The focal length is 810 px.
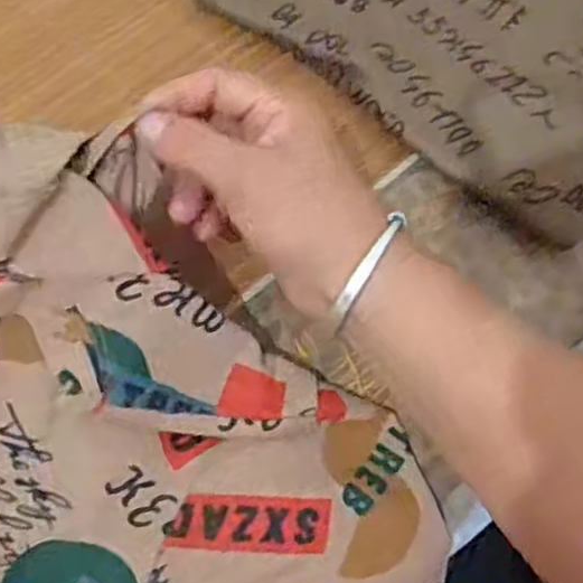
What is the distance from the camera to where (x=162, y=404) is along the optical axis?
0.33 meters

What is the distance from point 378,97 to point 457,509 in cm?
20.4

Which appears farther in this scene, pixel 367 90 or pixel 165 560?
pixel 367 90

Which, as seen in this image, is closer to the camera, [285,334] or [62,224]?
[62,224]

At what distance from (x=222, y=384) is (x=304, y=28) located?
7.54 inches

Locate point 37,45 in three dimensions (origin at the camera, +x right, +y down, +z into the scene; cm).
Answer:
(-13.5, -13.1, 42.7)

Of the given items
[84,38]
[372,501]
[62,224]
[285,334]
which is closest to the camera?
[62,224]

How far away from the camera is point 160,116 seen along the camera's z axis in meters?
0.32

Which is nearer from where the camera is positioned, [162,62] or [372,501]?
[372,501]

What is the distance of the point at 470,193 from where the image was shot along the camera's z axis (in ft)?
1.32

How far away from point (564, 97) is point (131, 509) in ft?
0.94

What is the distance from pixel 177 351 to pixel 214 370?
1.8 cm

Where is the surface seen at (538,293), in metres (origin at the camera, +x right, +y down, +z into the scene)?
(0.118, 0.001, 0.385)

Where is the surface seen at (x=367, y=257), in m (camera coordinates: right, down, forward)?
(0.030, -0.013, 0.313)

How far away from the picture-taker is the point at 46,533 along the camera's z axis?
0.33m

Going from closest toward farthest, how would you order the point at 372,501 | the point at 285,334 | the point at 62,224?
the point at 62,224 → the point at 372,501 → the point at 285,334

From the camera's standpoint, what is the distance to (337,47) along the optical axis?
40.9 cm

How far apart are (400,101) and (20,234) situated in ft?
0.68

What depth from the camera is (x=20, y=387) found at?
0.32 m

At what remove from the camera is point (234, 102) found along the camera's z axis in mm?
331

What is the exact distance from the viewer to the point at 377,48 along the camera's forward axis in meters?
0.41

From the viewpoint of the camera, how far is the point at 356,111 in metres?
0.41

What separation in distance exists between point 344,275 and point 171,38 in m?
0.19
